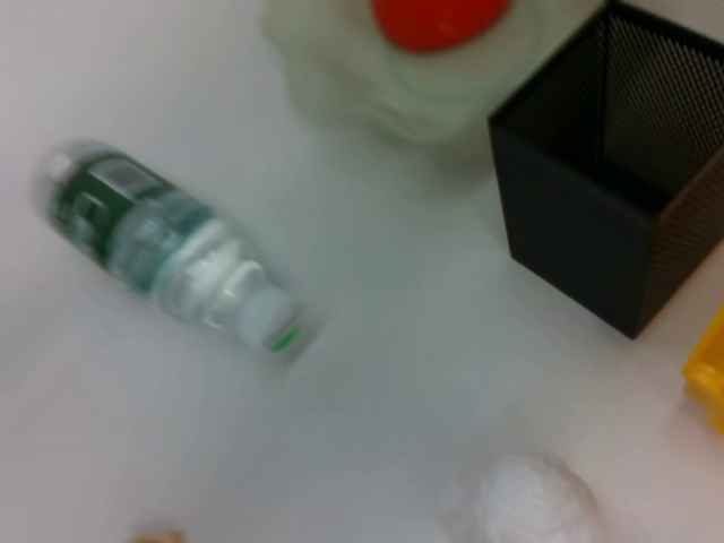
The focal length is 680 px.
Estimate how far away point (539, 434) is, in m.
0.300
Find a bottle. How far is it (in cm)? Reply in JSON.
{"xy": [170, 255], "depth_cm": 33.5}
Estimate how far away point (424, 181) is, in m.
0.379
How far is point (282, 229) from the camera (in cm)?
39.0
